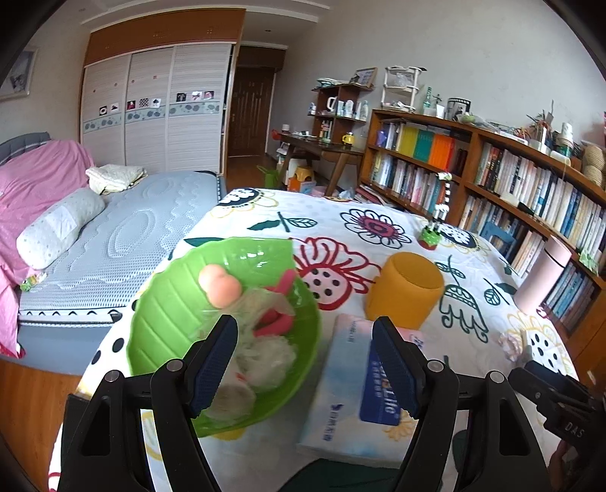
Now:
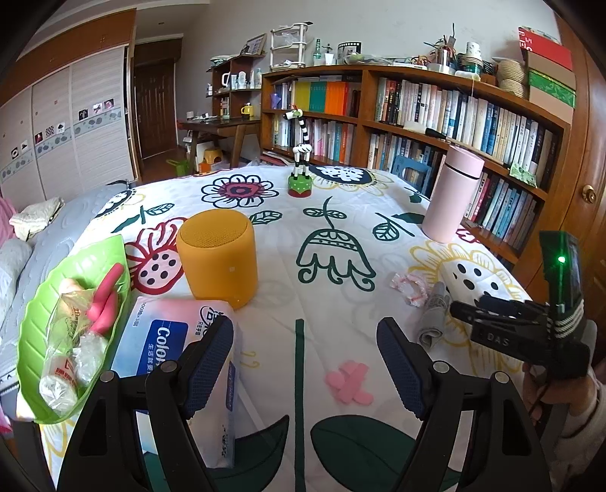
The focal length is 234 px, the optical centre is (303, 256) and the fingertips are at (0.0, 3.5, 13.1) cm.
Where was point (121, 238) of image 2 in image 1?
[288, 244]
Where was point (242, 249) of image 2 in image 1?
[439, 295]
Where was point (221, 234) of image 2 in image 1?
[432, 280]
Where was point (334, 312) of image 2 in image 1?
[465, 354]
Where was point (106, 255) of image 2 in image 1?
[264, 255]
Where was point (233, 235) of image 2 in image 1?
[439, 283]
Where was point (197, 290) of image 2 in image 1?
[398, 319]
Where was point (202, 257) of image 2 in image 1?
[417, 294]
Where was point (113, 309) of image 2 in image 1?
[291, 315]
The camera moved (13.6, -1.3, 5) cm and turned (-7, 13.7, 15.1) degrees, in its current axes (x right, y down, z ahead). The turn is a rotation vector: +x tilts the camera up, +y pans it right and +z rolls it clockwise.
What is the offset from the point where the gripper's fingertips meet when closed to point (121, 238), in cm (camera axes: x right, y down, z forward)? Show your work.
Same point in image 1: (288, 244)
Lens distortion: too large to triangulate
Depth by eye ≈ 22.4 cm
Right of the camera ≈ -22.7 cm
Down from the camera ≈ -2.2 cm
From the fingertips = (right, down, depth) - fingertips = (-22.7, -2.2, 22.4) - (0.0, 3.5, 13.1) = (-22.7, -5.7, 9.3) cm
Is that point where the fingertips would close? no
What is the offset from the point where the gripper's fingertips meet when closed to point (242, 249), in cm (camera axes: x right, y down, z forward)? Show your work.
Same point in image 1: (439, 295)
Lens distortion: too large to triangulate
Depth by eye ≈ 18.2 cm
Right of the camera ≈ -4.9 cm
Down from the camera ≈ -0.6 cm
From the fingertips = (right, down, depth) - fingertips = (-4.9, -0.6, 18.2) - (0.0, 3.5, 13.1) = (-4.9, -4.1, 5.1) cm
Is that point where the fingertips would close? no
